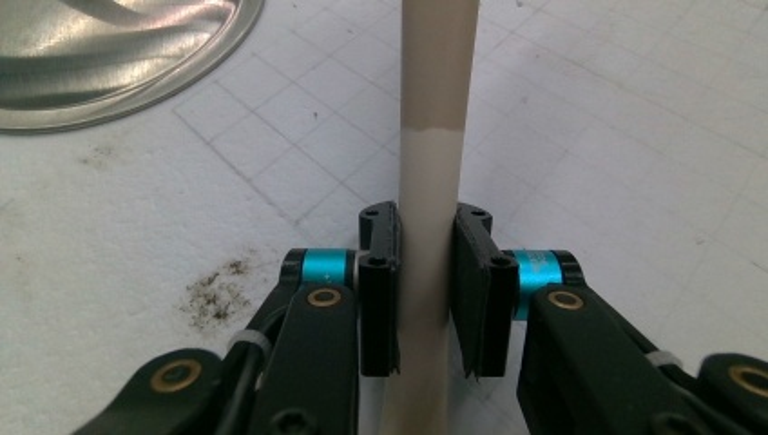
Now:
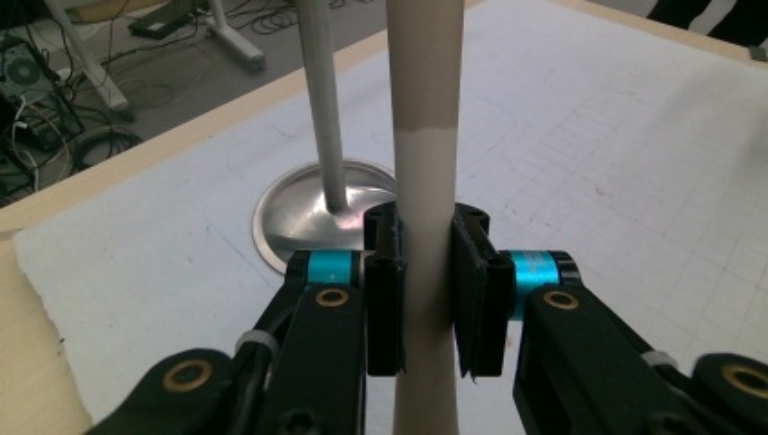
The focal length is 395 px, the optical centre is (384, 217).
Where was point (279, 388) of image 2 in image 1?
on the gripper
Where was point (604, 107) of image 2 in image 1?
out of view
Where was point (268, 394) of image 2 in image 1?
on the gripper
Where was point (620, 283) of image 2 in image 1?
[670, 98]
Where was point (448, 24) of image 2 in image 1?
moved
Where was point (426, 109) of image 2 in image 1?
moved
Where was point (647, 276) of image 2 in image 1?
[732, 81]
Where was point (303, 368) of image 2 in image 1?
on the gripper
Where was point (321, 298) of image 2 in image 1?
on the gripper
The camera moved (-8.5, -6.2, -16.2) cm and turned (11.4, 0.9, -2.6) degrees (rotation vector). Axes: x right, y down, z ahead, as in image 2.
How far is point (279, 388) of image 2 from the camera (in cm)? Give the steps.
In image 1: it moves with the camera, so can't triangulate
Estimated depth ≈ 5.1 cm
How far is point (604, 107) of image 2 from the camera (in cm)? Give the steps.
In image 1: out of view, so can't triangulate
Estimated depth ≈ 46.7 cm
